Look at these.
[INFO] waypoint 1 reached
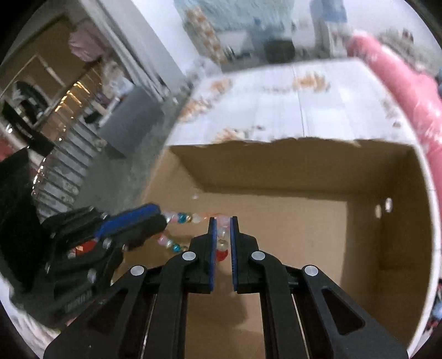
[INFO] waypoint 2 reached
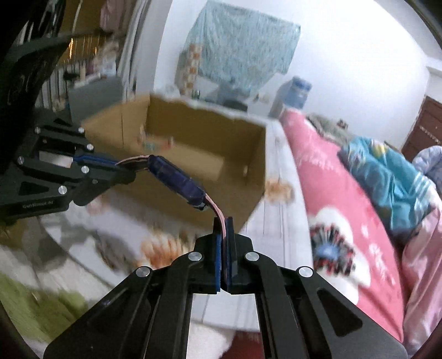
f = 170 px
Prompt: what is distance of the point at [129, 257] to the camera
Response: 20.4 cm

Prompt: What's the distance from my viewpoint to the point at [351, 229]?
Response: 31.6 cm

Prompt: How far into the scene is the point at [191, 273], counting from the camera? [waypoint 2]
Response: 6.8 cm

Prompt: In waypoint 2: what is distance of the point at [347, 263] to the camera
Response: 24.4 cm

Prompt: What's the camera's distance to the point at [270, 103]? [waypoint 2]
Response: 199.7 cm

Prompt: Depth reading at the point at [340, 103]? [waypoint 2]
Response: 171.2 cm

